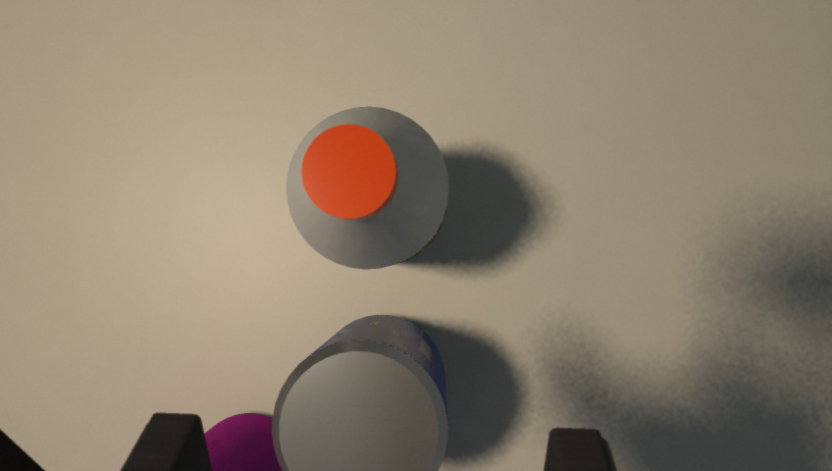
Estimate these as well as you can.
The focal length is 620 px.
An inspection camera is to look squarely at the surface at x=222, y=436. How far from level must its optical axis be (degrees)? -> around 0°
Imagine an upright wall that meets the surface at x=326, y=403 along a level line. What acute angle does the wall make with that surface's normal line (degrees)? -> around 0°
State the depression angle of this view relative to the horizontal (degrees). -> around 88°
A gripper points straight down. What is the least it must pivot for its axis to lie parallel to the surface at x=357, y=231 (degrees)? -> around 30°
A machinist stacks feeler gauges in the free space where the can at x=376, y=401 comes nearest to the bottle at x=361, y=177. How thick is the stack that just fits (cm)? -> around 3.0 centimetres
